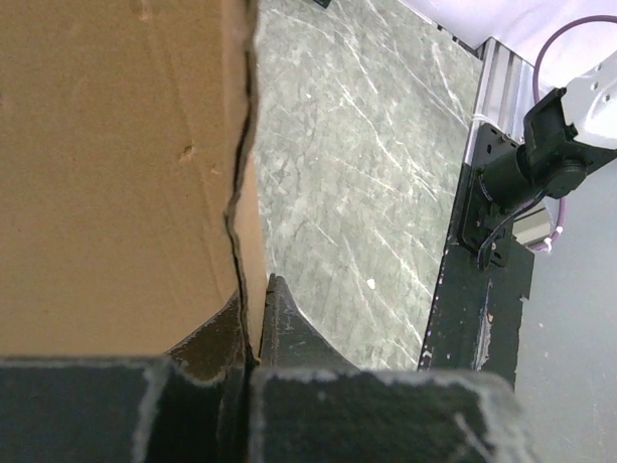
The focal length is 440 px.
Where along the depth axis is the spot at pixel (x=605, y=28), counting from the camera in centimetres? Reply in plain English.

It's roughly 63.8 cm from the lens.

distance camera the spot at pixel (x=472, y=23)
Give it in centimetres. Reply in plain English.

68.4 cm, roughly.

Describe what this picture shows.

A piece of brown cardboard is held close to the camera by dark gripper fingers, above a grey marbled surface, with part of a black and white robot arm mounted at the right.

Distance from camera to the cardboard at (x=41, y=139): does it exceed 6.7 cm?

Yes.

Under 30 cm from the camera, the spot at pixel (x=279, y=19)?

No.

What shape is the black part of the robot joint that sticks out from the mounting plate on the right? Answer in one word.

Cylindrical

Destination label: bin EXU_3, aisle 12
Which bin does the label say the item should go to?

The item should go to bin EXU_3.

